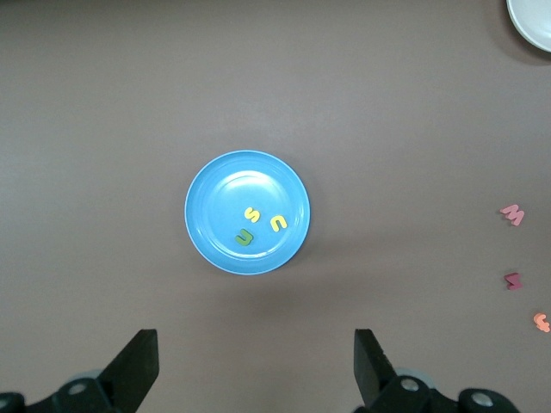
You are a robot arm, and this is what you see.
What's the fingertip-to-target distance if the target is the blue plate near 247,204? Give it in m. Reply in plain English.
The blue plate near 247,204 is located 0.388 m from the end effector's fingertips.
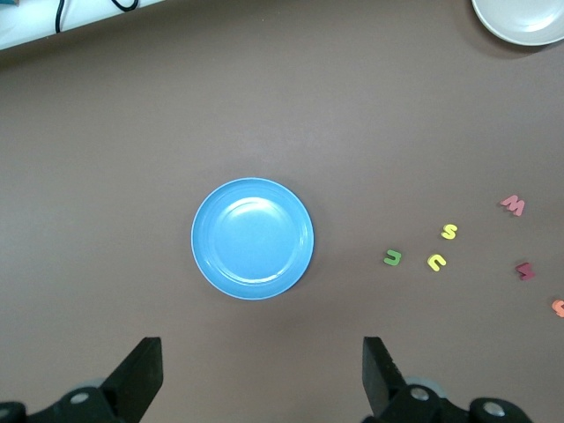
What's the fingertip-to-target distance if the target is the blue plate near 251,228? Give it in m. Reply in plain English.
The blue plate near 251,228 is located 0.407 m from the end effector's fingertips.
